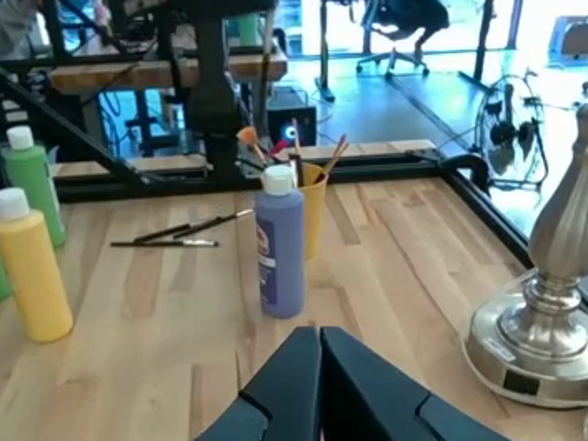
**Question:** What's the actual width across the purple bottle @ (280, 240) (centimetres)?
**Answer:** 4.8

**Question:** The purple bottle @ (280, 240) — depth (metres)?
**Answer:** 0.546

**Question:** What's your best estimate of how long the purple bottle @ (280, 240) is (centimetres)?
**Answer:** 17.0

